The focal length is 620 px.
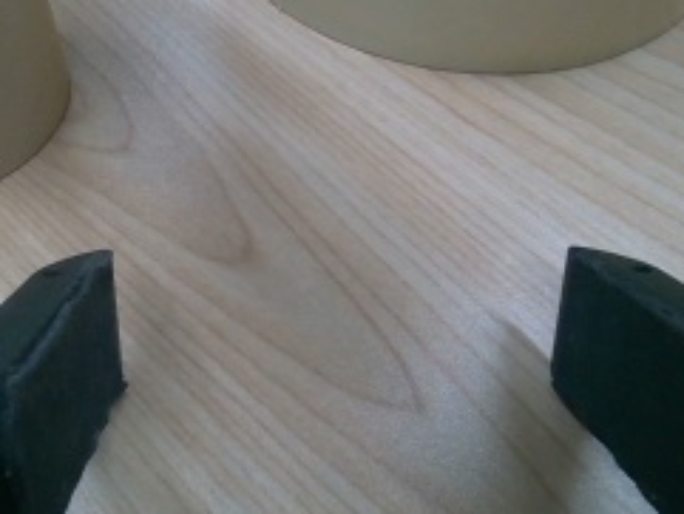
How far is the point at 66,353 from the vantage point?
0.069m

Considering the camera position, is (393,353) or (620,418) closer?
(620,418)

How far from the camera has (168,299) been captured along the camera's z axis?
0.109m

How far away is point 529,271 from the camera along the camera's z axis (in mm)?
117

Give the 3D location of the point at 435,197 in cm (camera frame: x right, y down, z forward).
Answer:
(1.8, -1.2, 12.4)

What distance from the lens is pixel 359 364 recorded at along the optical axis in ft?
0.348

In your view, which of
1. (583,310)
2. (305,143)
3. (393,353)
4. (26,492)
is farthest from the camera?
(305,143)

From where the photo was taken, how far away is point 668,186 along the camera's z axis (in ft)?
0.423

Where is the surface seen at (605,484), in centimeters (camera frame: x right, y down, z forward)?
(4.1, 3.5, 10.0)

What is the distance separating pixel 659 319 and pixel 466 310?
0.140 feet

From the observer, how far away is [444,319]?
11.1cm

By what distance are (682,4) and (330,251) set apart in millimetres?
100

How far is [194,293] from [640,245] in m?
0.084

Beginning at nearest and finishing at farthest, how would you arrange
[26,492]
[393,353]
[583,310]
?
[26,492]
[583,310]
[393,353]

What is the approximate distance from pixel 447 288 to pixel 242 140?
5.1cm

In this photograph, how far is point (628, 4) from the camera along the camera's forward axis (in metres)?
0.133

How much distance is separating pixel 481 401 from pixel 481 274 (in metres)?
0.024

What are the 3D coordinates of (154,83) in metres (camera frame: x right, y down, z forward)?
(-0.042, -0.038, 0.133)

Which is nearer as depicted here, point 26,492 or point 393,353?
point 26,492

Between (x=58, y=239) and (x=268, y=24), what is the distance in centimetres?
7.1

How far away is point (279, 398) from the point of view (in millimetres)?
102

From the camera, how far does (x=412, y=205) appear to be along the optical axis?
122mm

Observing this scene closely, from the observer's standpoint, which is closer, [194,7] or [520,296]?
[520,296]
